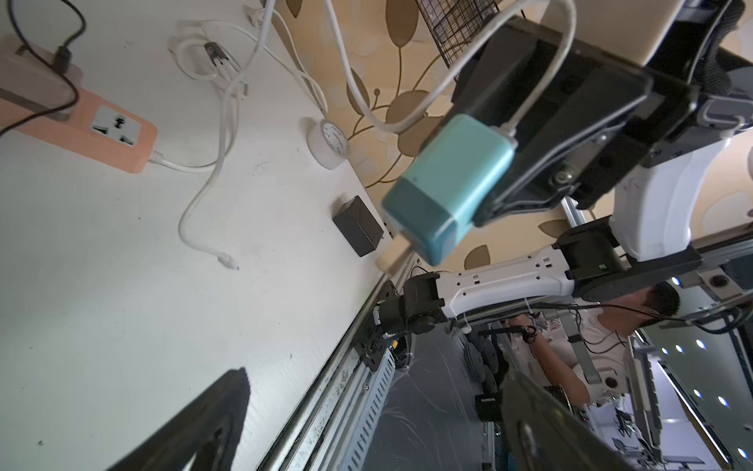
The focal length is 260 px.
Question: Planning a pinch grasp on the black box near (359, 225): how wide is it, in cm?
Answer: About 7.7 centimetres.

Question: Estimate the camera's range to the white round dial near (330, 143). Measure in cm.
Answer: About 55.8 centimetres.

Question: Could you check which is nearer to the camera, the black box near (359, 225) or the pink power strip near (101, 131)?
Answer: The pink power strip.

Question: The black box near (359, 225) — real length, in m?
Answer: About 0.109 metres.

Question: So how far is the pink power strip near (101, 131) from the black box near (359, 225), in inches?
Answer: About 14.5 inches.

